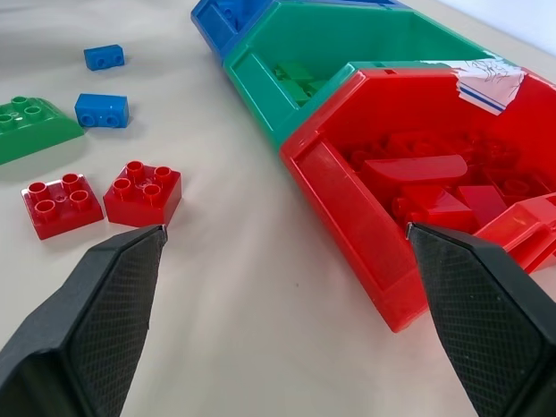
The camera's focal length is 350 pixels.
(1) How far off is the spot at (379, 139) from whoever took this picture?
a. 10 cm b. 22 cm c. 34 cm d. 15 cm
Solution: b. 22 cm
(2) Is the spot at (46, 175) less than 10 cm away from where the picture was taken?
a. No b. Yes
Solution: a. No
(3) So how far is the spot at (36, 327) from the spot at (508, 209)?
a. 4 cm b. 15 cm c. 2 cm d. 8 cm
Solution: b. 15 cm
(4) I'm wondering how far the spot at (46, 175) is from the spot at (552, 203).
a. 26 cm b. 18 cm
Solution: a. 26 cm
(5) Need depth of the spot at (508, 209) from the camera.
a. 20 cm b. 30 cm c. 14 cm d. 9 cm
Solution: c. 14 cm
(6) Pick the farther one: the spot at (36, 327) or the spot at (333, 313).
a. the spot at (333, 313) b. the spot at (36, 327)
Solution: a. the spot at (333, 313)
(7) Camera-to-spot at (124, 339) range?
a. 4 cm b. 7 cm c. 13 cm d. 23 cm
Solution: b. 7 cm
